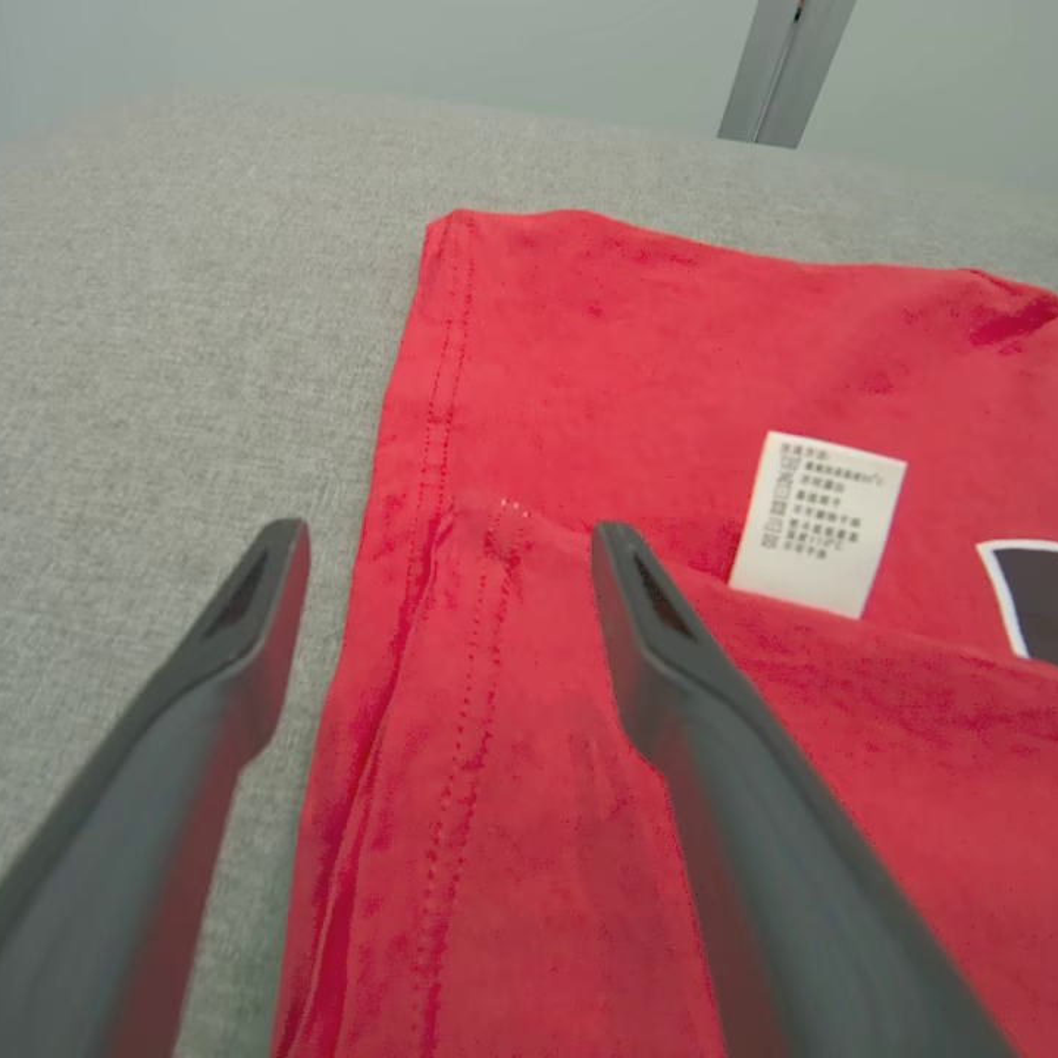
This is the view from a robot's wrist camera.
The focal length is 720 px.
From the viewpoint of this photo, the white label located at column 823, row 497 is 13.9 centimetres away.
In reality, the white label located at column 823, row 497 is 2.6 centimetres wide.
